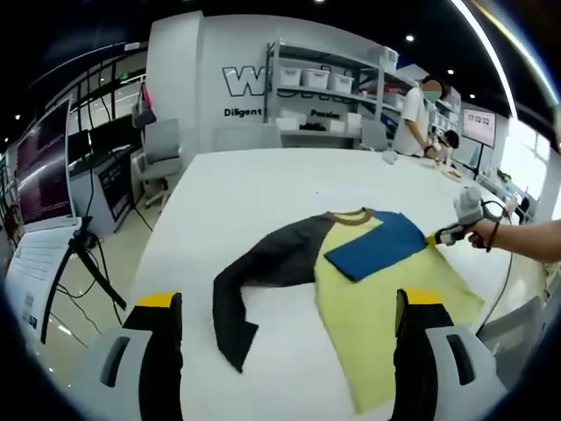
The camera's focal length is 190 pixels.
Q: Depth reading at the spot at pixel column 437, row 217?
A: approx. 49.5 cm
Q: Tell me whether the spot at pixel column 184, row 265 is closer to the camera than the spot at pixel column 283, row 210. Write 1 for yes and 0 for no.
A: 1
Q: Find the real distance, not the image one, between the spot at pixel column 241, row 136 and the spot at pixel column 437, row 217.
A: approx. 111.3 cm
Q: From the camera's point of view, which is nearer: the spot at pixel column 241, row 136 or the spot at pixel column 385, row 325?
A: the spot at pixel column 385, row 325
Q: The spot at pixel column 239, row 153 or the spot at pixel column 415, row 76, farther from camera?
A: the spot at pixel column 415, row 76
